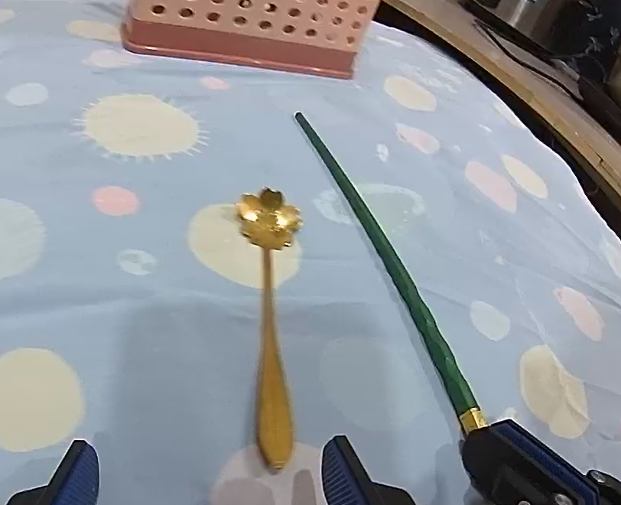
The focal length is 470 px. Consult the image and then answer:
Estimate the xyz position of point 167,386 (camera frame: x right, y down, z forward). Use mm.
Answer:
(-44, 41, 137)

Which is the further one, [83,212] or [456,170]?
[456,170]

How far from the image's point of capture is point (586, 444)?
0.192 meters

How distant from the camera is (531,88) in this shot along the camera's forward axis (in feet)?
1.813

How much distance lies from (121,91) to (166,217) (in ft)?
0.364

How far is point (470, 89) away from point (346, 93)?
243 millimetres

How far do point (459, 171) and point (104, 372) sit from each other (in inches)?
10.86

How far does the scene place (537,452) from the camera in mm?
144

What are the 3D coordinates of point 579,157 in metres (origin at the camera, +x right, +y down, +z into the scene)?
(0.337, -0.126, 0.508)

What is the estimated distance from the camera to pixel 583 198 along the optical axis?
1.438 feet

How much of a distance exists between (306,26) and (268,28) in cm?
2.9

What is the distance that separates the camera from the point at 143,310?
0.502ft

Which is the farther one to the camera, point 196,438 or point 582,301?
point 582,301

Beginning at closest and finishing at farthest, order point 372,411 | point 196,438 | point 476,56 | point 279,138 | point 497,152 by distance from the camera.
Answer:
point 196,438 < point 372,411 < point 279,138 < point 497,152 < point 476,56

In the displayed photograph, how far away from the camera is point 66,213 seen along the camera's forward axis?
0.557ft

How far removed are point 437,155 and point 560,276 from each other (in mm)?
119

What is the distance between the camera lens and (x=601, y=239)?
378 millimetres

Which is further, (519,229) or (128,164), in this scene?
(519,229)

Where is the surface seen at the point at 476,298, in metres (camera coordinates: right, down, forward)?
(0.086, 0.021, 0.229)

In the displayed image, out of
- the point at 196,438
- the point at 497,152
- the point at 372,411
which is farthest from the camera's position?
the point at 497,152

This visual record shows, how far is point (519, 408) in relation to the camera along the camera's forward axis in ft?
0.622

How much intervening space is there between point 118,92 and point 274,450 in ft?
0.707

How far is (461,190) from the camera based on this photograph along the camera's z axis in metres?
0.305
